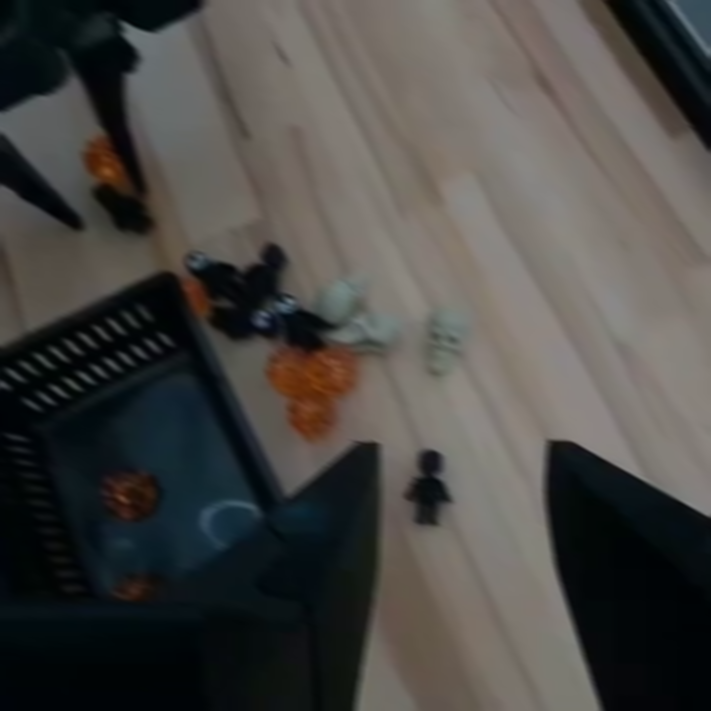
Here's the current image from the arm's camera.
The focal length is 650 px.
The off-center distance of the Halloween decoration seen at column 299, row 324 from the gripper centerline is 6.1 centimetres left.
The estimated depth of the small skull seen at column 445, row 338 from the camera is 32.1 centimetres.
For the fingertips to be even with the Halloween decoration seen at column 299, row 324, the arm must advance 21.5 centimetres.
